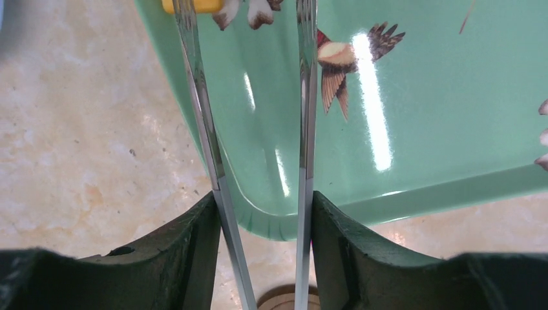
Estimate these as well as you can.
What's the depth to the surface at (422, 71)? 16.9 cm
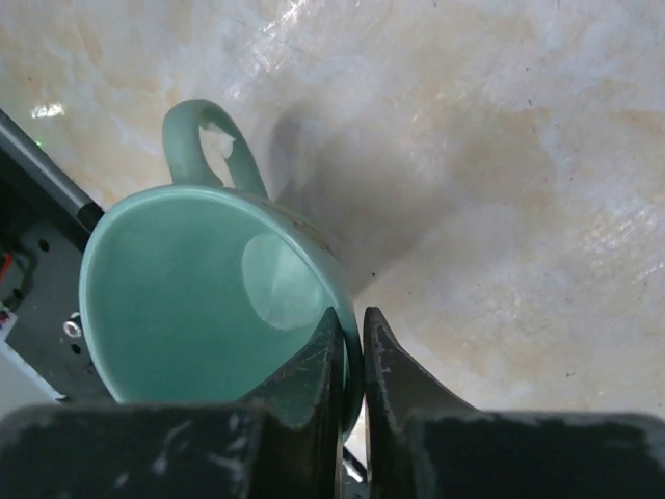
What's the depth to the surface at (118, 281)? 14.4 cm
